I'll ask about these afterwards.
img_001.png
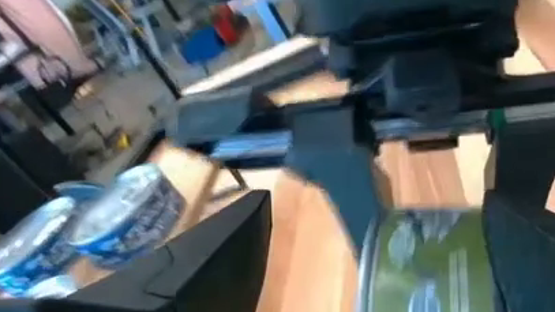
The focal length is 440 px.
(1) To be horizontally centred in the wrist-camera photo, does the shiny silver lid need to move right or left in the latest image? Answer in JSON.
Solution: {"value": "right"}
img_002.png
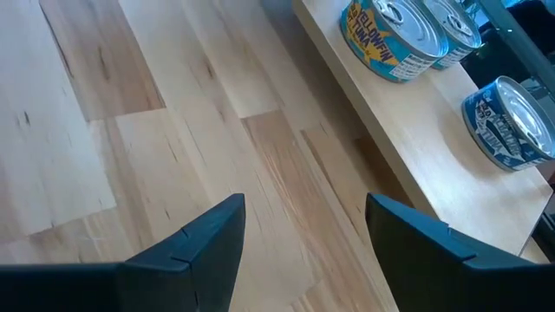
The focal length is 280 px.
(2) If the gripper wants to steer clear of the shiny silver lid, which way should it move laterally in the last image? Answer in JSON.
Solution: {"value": "left"}
